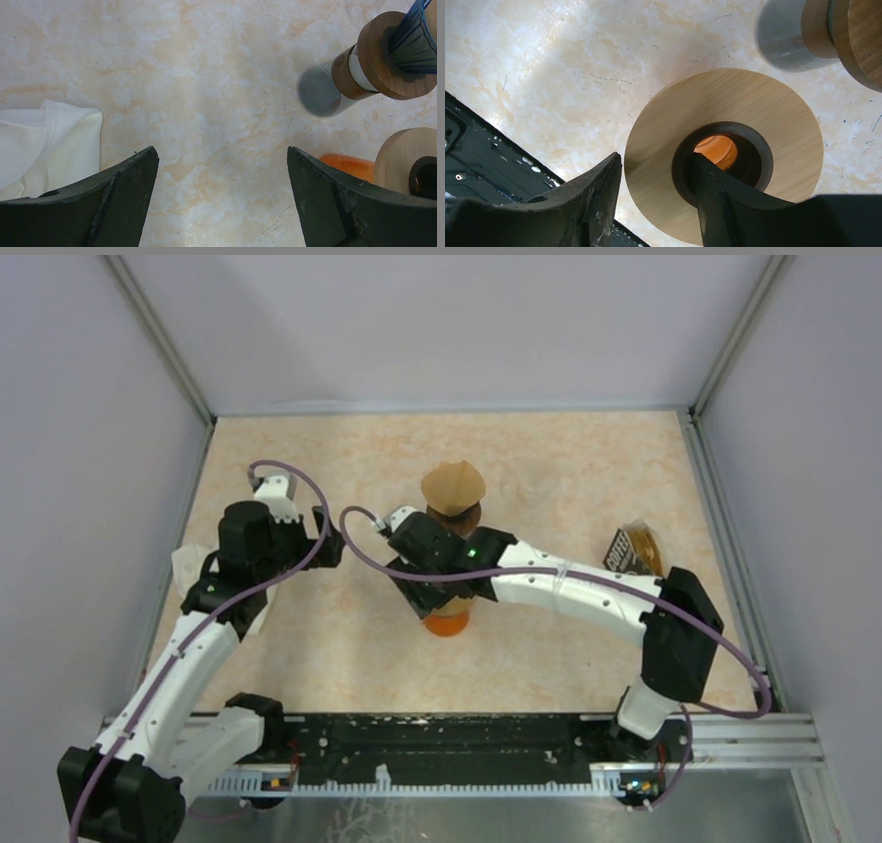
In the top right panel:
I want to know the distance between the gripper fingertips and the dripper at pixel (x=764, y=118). 0.070 meters
